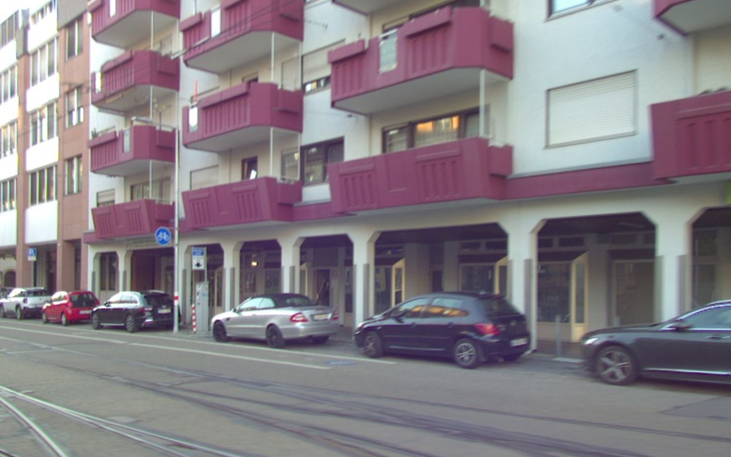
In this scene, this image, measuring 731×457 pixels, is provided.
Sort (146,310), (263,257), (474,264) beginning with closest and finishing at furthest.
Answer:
(474,264), (146,310), (263,257)

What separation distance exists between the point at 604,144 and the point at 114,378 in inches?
418

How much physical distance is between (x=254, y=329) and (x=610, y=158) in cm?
970

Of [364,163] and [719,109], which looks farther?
[364,163]

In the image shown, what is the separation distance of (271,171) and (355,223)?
3.03m

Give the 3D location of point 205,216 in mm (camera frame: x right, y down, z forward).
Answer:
(-5348, -371, 22354)

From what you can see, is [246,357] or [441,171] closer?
[246,357]

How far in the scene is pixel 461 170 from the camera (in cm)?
1534

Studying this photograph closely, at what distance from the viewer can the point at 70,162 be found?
34457mm

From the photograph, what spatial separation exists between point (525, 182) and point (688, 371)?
554 centimetres

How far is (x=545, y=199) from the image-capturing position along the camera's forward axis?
15428 mm

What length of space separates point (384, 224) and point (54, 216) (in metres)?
23.4

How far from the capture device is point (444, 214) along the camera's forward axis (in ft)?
56.6

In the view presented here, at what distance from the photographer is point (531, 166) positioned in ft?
51.5

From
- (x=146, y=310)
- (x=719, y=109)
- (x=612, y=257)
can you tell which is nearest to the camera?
(x=719, y=109)

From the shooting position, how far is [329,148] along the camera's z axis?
67.4 feet

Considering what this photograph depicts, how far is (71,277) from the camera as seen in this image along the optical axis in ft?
111

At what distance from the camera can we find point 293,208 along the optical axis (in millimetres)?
20501

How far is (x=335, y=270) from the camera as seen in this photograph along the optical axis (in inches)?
1005

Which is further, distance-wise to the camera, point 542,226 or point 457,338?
point 542,226

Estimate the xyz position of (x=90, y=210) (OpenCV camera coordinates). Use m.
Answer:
(-13.10, -0.85, 31.41)

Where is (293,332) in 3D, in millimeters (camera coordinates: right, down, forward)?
(-1848, 2594, 17179)

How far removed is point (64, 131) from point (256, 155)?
53.6 feet
